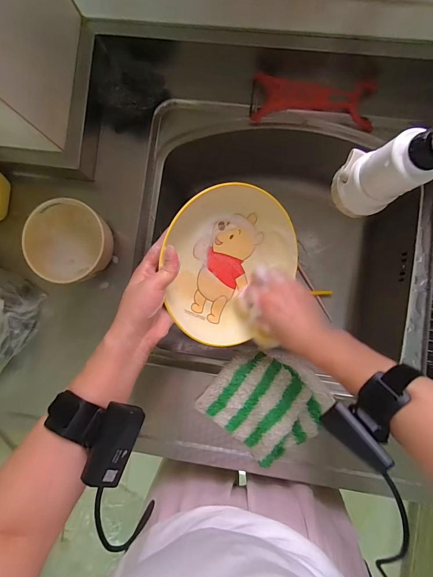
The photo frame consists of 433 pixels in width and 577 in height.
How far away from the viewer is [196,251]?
1.356ft

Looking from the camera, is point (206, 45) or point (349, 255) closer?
point (206, 45)

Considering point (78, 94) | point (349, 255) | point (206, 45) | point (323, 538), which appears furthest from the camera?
point (349, 255)

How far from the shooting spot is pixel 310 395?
45.0 centimetres

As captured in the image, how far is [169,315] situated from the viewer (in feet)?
1.234

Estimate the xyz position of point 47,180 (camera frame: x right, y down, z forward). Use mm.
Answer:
(-273, -174, 528)

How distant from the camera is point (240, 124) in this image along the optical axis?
0.510m

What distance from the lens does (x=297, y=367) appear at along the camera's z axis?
50.5cm

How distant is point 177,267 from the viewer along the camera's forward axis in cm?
35.5

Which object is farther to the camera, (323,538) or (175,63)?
(175,63)

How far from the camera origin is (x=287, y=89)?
0.448 meters

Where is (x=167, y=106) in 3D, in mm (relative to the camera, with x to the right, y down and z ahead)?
(-73, -269, 481)

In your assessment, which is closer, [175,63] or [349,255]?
[175,63]

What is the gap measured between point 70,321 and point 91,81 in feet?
1.202

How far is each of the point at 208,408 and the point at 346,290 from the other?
35.7 centimetres

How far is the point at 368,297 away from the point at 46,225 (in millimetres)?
555

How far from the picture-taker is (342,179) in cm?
29.4

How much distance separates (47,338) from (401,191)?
1.752 feet

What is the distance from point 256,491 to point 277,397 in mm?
134

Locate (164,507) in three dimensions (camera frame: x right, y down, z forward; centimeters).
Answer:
(-6.9, 29.1, 43.3)

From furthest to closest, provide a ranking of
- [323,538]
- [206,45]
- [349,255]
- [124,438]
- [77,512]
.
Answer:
[77,512], [349,255], [206,45], [323,538], [124,438]

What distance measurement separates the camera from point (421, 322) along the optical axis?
469 mm

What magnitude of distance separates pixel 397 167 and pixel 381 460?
253 mm
